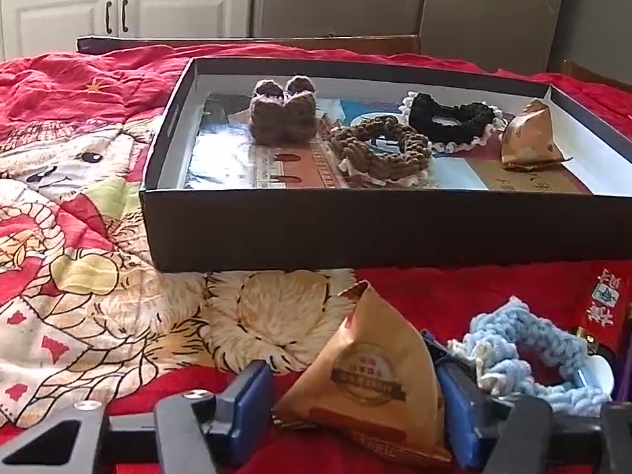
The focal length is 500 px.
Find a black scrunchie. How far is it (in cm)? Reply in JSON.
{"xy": [476, 117], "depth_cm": 33.6}
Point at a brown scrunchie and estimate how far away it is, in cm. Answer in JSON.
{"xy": [348, 141], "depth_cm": 27.8}
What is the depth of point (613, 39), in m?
1.23
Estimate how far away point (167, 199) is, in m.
0.19
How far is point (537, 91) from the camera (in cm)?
42.2
